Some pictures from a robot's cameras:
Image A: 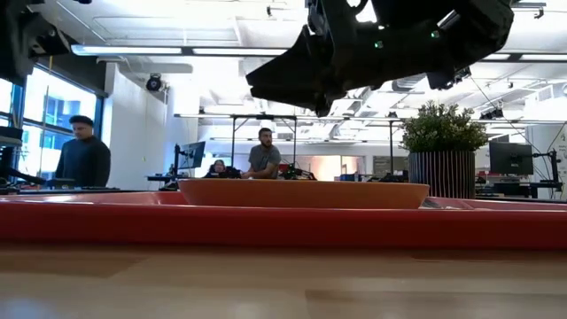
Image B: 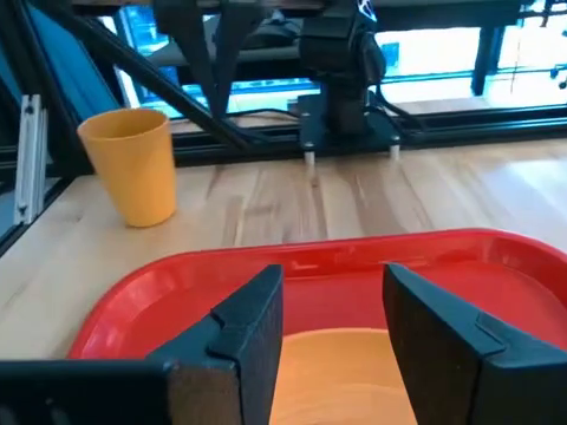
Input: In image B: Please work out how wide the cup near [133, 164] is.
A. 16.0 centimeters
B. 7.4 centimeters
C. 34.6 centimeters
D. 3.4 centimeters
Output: B
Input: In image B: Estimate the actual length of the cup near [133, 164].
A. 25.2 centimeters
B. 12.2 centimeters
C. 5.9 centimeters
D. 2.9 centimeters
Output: B
